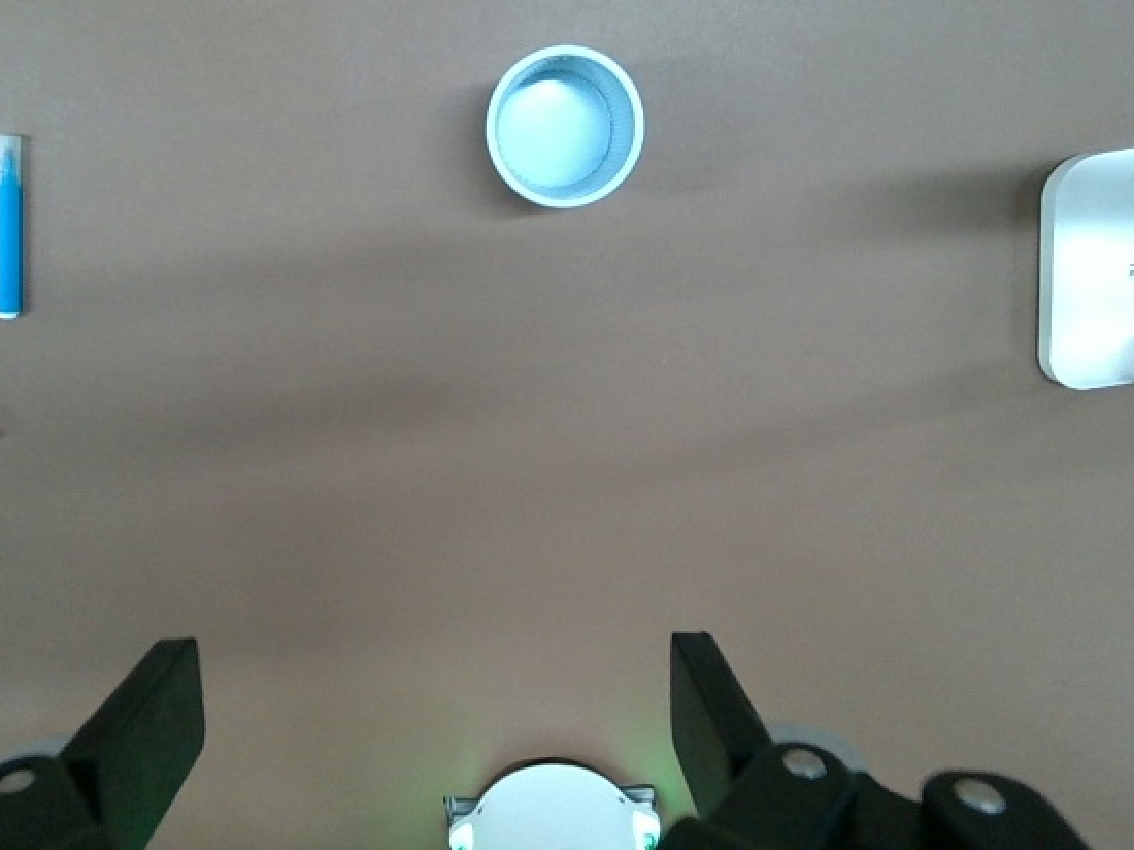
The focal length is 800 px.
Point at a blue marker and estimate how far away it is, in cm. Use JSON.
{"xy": [11, 271], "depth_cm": 57.4}
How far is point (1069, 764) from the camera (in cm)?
69.0
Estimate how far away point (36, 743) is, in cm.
70.9
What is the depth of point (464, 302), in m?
0.583
